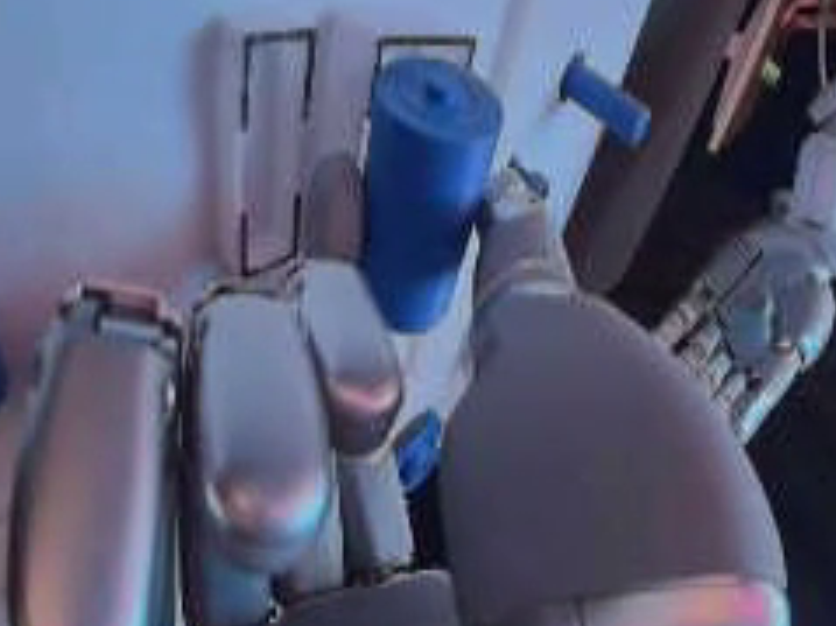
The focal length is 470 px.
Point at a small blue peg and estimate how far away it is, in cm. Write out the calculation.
Pixel: (603, 103)
Edge pixels: (564, 72), (645, 134)
Apparent span = sqrt((645 - 564)**2 + (134 - 72)**2) = 102 px
Physical span ~ 4.5 cm
Depth = focal length * physical span / apparent span = 470 * 4.5 / 102 = 20.7 cm
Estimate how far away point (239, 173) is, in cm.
11.2
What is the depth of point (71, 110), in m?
0.08
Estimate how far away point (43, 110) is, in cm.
7.5
